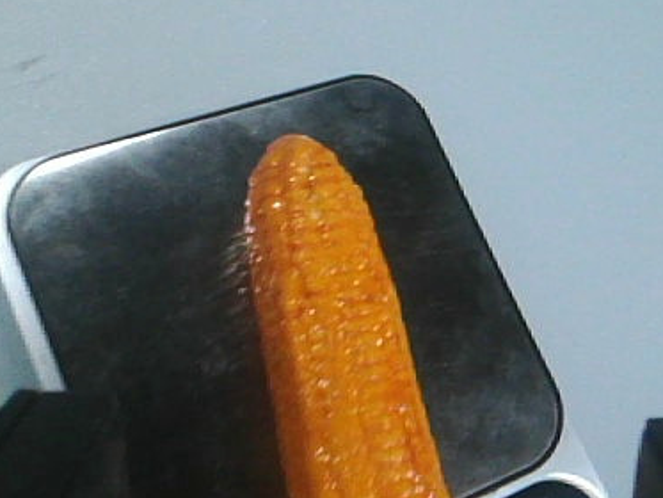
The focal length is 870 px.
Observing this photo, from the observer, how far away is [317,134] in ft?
0.896

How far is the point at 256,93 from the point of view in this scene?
0.316 meters

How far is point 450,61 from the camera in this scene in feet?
1.107

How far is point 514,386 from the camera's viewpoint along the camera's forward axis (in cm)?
26.2

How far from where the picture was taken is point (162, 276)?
0.818ft

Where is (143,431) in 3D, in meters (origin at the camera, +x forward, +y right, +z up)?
(0.236, -0.050, -0.049)

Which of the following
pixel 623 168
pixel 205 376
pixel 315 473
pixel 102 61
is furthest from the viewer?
pixel 623 168

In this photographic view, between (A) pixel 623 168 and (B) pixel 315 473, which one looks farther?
(A) pixel 623 168

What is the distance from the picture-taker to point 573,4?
1.176 ft

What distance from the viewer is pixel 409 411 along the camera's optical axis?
212mm

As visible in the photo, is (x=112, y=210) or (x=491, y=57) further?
(x=491, y=57)

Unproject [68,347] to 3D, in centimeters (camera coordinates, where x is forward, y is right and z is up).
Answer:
(23.8, -7.0, -2.6)

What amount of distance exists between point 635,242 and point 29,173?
8.48 inches

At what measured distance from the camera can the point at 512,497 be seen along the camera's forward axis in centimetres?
26.4

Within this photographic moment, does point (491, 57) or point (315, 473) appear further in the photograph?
point (491, 57)

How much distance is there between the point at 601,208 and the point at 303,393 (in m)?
0.170

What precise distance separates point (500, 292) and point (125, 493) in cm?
17.9

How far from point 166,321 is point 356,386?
64mm

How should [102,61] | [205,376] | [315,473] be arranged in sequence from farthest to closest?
[102,61], [205,376], [315,473]

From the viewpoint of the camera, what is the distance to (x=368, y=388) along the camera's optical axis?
0.212 m

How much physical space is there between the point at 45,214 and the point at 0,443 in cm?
15.9

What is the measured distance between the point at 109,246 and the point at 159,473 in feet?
0.211

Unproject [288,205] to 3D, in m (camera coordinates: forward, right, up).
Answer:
(0.226, -0.011, 0.011)
